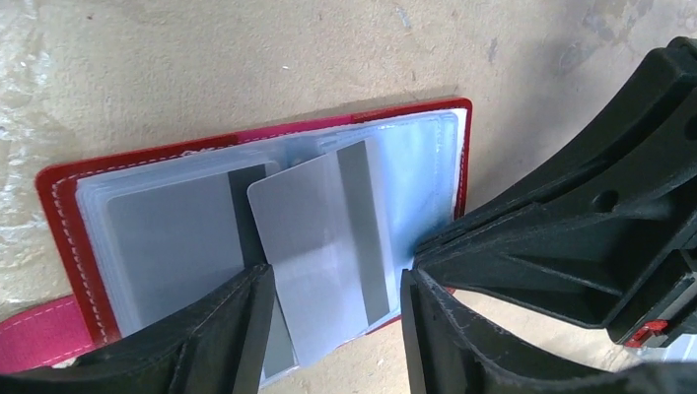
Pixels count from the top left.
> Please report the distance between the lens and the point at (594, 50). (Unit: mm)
approximately 233 millimeters
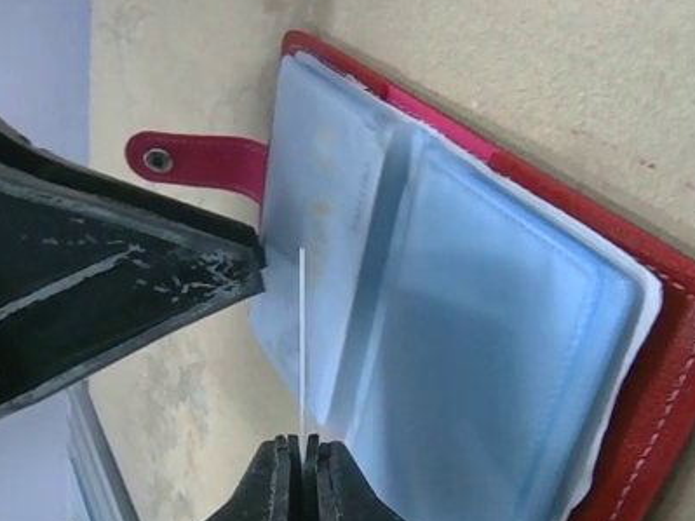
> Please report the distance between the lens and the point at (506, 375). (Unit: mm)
approximately 147 millimeters
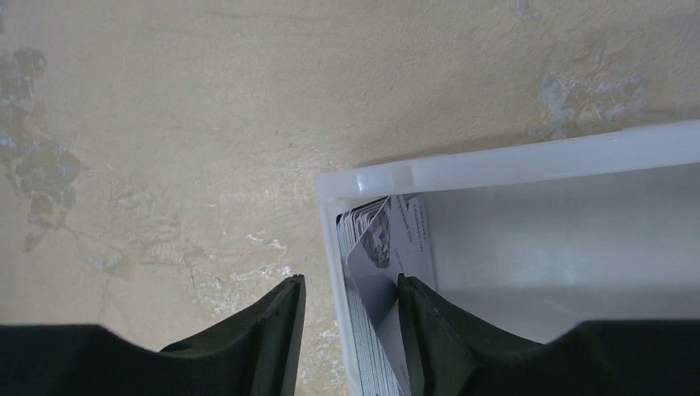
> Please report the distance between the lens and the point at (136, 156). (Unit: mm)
approximately 256 millimeters
